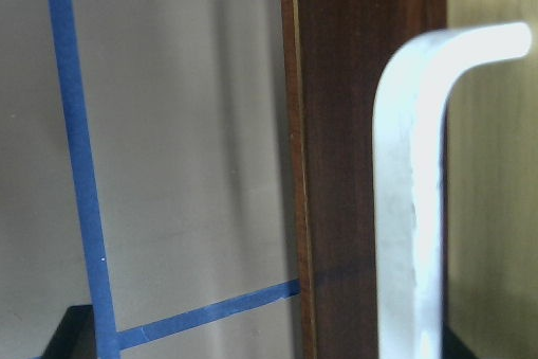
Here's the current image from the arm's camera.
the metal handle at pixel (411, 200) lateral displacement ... right: 4.1 cm
